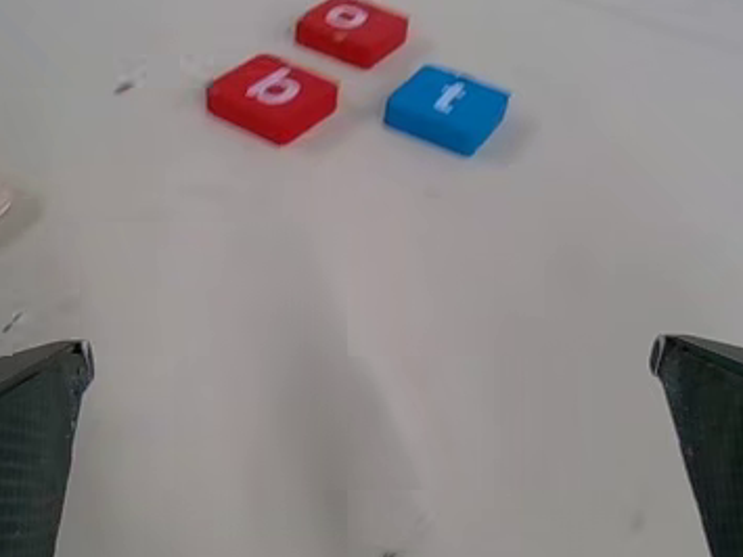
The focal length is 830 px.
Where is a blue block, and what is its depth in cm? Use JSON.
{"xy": [442, 107], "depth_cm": 26.9}
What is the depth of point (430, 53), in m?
0.313
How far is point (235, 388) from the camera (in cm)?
18.9
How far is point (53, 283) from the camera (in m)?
0.211
